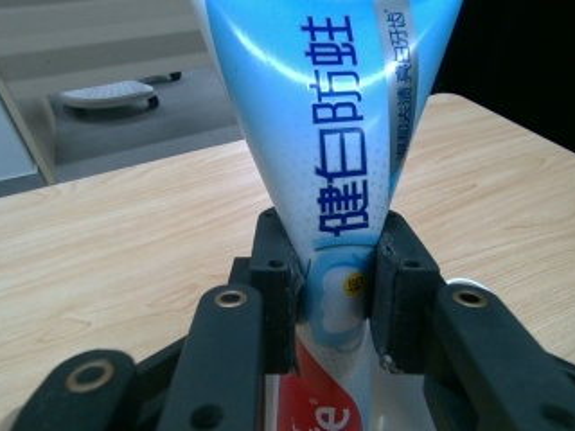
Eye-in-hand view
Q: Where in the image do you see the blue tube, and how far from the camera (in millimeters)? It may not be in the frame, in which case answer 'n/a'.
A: (338, 162), 80mm
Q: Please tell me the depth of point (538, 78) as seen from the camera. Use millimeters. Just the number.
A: 1103
